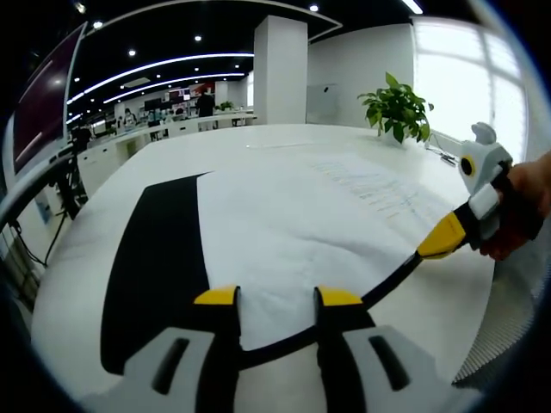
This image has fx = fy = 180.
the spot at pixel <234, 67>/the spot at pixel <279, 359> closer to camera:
spot at pixel <279, 359>
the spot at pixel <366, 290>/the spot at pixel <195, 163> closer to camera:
spot at pixel <366, 290>
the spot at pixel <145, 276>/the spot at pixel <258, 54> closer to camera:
spot at pixel <145, 276>
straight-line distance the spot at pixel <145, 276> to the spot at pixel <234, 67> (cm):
748.1
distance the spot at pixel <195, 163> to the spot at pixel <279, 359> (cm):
41.2
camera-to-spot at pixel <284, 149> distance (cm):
47.8
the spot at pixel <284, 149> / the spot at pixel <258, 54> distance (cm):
304.1
